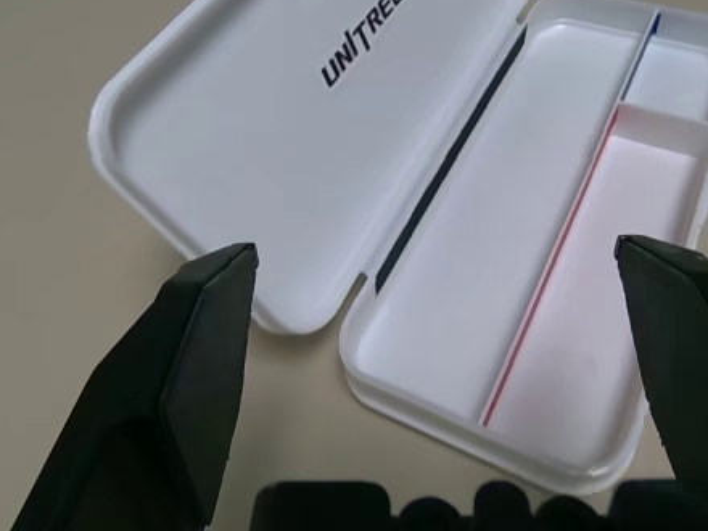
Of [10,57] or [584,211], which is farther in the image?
[10,57]

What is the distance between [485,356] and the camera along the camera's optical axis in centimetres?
19.1

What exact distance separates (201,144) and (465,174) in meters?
0.101

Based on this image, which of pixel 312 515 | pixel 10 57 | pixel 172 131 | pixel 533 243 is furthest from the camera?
pixel 10 57

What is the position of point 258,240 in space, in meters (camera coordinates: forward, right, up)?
(0.182, -0.027, 0.007)

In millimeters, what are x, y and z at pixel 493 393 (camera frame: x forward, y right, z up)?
(184, 41, -37)

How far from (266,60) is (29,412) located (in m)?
0.130

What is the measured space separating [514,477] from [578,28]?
19.8cm

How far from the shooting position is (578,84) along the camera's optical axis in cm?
25.0

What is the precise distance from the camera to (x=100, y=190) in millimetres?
251

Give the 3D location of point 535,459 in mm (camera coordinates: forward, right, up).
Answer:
(166, 48, -51)

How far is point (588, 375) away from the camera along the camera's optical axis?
18.3 cm

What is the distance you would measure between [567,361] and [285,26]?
0.435ft

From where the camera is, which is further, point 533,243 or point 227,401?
point 533,243

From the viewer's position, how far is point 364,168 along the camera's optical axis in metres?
0.210

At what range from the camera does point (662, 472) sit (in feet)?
0.549

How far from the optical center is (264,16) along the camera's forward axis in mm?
186

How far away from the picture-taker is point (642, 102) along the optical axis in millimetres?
240

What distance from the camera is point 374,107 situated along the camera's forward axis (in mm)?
214

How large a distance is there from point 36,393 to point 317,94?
12.9 cm

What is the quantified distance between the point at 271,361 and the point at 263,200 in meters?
0.051

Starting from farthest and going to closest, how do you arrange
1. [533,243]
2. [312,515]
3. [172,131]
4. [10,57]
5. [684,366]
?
[10,57] → [533,243] → [172,131] → [684,366] → [312,515]

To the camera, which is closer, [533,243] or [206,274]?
[206,274]
